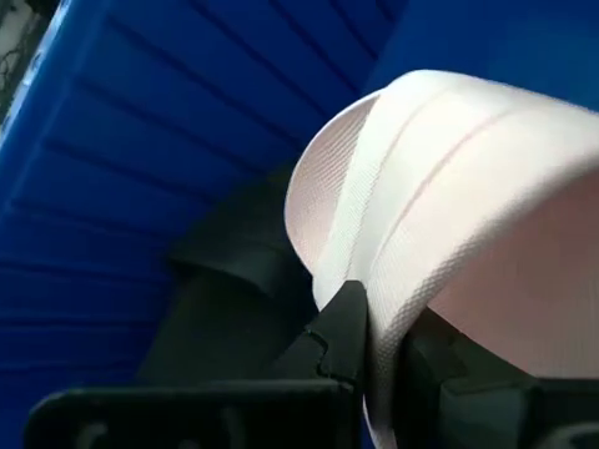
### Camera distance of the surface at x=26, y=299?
About 22.3cm.

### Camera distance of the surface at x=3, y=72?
About 240.8cm.

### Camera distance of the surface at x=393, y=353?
About 7.6cm.

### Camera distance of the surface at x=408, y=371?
About 7.0cm.

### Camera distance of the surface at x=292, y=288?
About 20.4cm.

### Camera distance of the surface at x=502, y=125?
About 8.5cm.

